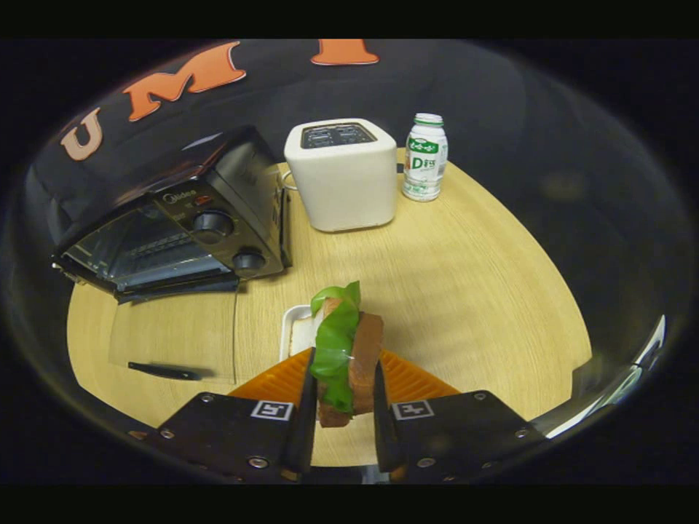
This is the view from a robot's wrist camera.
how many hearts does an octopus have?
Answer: three hearts
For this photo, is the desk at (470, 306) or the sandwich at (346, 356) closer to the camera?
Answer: The sandwich
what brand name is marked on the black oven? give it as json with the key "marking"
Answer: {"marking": "midea"}
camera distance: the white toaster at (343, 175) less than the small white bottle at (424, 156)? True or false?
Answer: True
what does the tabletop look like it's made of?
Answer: it looks like it's made of light wood.
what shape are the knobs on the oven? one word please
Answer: round
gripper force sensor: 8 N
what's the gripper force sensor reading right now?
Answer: the gripper force sensor reads 8 N.
